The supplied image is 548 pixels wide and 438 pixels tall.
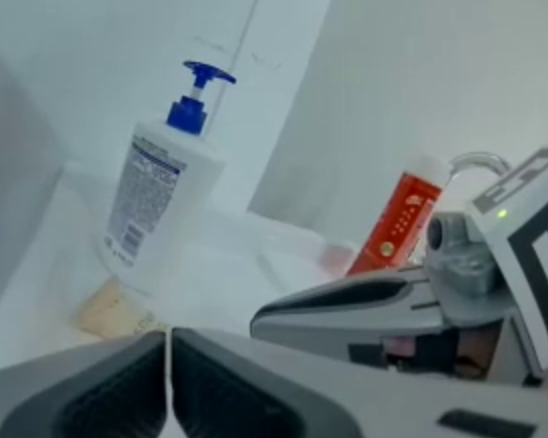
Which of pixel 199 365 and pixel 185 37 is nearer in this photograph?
pixel 199 365

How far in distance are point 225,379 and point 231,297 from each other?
24.4 centimetres

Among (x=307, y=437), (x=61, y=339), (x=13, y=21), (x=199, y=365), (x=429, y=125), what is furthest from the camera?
(x=429, y=125)

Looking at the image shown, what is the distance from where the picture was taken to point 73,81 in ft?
0.865

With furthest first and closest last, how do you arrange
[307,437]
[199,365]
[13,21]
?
1. [13,21]
2. [199,365]
3. [307,437]

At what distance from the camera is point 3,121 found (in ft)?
0.792

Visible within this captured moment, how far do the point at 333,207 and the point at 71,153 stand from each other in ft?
1.828

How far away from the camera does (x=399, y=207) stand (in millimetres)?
423

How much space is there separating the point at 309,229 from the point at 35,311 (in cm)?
59.7

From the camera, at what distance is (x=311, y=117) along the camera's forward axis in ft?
1.970

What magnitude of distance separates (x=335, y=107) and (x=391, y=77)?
0.165m

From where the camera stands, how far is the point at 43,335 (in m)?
0.143

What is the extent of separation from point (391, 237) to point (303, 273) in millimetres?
128

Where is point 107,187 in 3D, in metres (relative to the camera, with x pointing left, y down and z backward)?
(0.193, -0.035, -0.314)

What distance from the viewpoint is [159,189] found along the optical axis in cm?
21.9

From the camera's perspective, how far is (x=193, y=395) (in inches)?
3.62

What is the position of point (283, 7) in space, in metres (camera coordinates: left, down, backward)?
(-0.027, -0.261, -0.334)

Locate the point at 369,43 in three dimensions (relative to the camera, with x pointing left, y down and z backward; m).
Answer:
(-0.219, -0.356, -0.595)

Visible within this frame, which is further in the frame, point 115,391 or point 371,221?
point 371,221

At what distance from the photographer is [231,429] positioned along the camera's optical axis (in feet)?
0.259

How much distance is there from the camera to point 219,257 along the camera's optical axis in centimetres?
38.2

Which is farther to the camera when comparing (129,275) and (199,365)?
(129,275)

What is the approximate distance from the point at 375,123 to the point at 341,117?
0.312 feet
